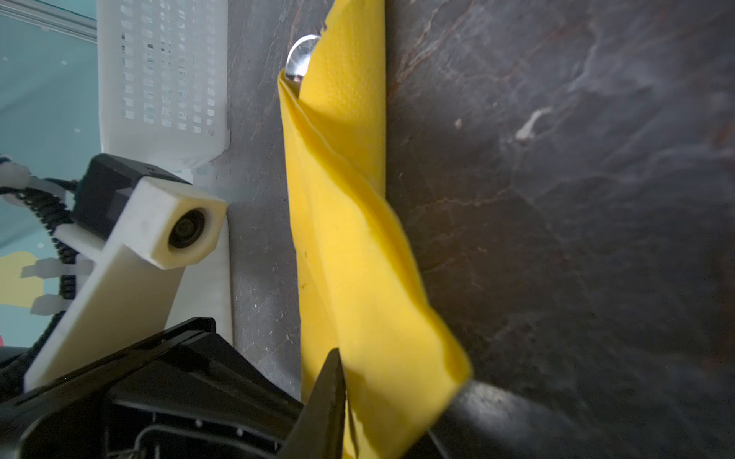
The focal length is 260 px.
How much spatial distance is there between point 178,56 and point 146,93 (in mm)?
52

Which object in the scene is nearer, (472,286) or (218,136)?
(472,286)

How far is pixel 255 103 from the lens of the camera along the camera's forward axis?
23.4 centimetres

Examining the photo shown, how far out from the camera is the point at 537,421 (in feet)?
0.203

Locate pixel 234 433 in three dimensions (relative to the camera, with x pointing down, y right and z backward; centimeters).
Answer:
(7.6, -4.8, -9.8)

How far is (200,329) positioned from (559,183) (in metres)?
0.189

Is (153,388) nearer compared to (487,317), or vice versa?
(487,317)

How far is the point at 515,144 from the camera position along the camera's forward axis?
65 mm

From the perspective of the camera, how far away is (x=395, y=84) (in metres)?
0.098

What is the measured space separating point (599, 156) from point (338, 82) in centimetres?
7.3

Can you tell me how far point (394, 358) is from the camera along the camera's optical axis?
2.57 inches

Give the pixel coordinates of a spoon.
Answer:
[302, 55]

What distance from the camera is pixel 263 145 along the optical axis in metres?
0.216

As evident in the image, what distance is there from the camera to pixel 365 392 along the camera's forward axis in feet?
0.227

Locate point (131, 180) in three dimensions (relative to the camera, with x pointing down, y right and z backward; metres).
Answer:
(-0.015, -0.091, -0.103)

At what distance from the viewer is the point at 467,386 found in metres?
0.076

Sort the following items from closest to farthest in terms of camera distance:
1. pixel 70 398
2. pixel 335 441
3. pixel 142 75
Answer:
pixel 335 441, pixel 70 398, pixel 142 75
